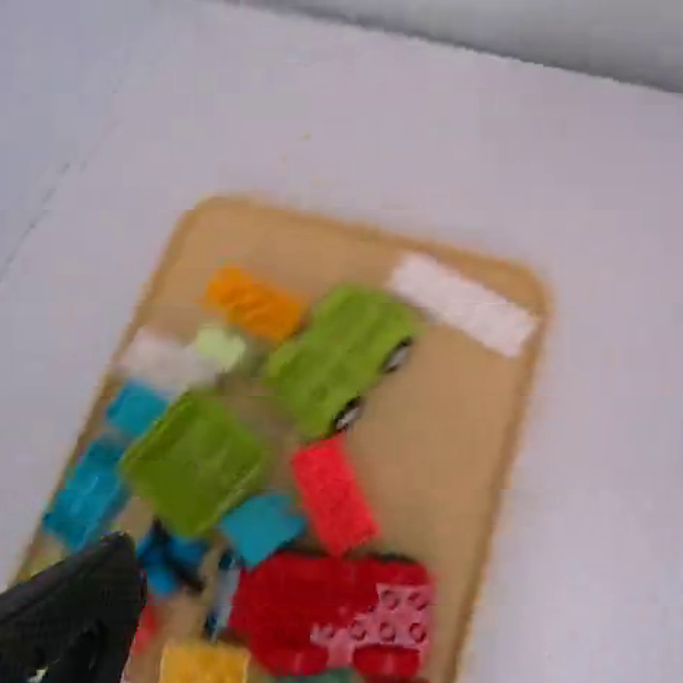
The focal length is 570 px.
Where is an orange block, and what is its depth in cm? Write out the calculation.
Pixel: (254, 305)
Edges: (241, 330), (266, 281)
Apparent size = sqrt((266 - 241)**2 + (330 - 281)**2) = 55 px
Physical size ~ 3.6 cm
Distance = focal length * physical size / apparent size = 570 * 3.6 / 55 = 37.3 cm
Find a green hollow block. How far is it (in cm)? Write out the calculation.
Pixel: (197, 463)
Edges: (155, 506), (241, 420)
Apparent size = sqrt((241 - 155)**2 + (506 - 420)**2) = 122 px
Physical size ~ 6.8 cm
Distance = focal length * physical size / apparent size = 570 * 6.8 / 122 = 31.8 cm
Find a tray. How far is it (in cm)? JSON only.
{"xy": [447, 424], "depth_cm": 35.3}
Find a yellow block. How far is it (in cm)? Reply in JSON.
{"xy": [203, 673], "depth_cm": 30.1}
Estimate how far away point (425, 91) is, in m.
0.435
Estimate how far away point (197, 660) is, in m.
0.303
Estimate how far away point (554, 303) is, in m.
0.374
